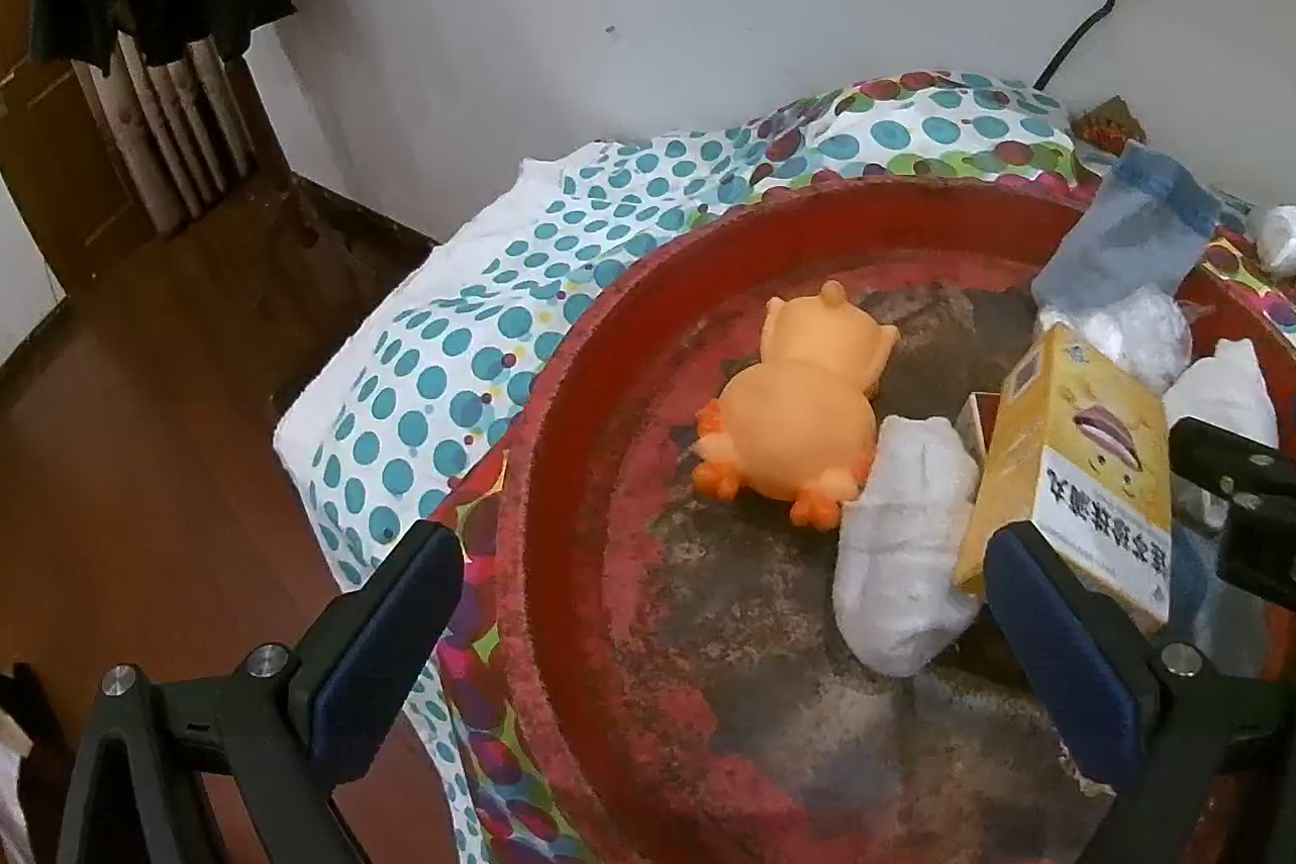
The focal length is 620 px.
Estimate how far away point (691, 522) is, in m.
0.20
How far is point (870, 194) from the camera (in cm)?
28.5
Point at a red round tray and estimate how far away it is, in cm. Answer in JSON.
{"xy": [795, 807], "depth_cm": 13.6}
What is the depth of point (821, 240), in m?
0.29
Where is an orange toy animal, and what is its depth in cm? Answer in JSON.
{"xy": [789, 428], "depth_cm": 18.2}
